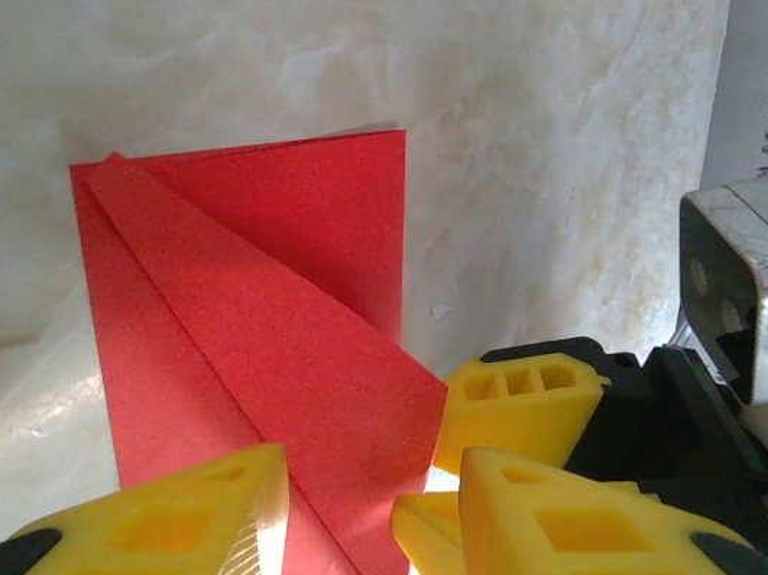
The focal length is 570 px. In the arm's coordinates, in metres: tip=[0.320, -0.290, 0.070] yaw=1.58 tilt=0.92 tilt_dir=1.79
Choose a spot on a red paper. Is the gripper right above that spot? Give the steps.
Red paper: pixel (207, 330)
Going straight down, the gripper lands at: (183, 379)
Offset right in the image ≈ 0.006 m
Offset up in the image ≈ 0.011 m
Image right, in the arm's axes = (cos(yaw), sin(yaw)) = (cos(1.58), sin(1.58)) = (-0.009, 1.000)
Image up, in the arm's axes = (-sin(yaw), cos(yaw)) = (-1.000, -0.009)
Move = offset right · image right + offset up · image up = 0.006 · (-0.009, 1.000) + 0.011 · (-1.000, -0.009) = (-0.011, 0.006) m
Goal = tip + move = (0.320, -0.290) + (-0.011, 0.006) = (0.309, -0.284) m
Length of the move = √((-0.011)² + 0.006²) = 0.013 m
Lined up (within 0.02 m)? 0.013 < 0.02, so yes
